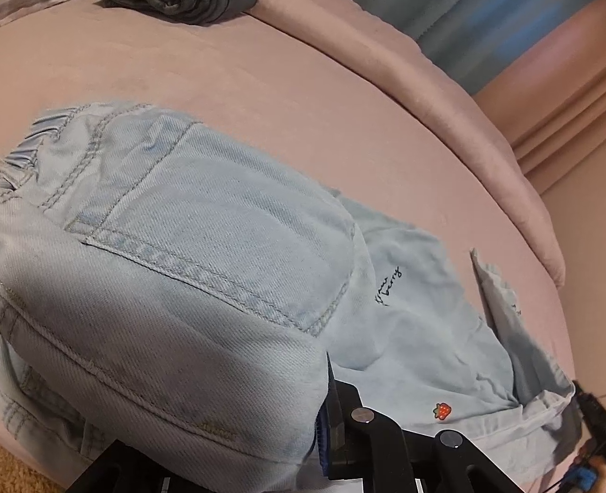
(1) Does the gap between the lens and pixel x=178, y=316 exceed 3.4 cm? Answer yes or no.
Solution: yes
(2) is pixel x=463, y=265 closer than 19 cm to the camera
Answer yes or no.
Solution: no
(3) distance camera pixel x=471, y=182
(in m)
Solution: approx. 0.556 m
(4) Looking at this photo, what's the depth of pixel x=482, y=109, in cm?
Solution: approx. 117.5 cm
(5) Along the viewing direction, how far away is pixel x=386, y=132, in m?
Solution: approx. 0.400 m
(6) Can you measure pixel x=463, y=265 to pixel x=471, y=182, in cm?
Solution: approx. 35.0 cm
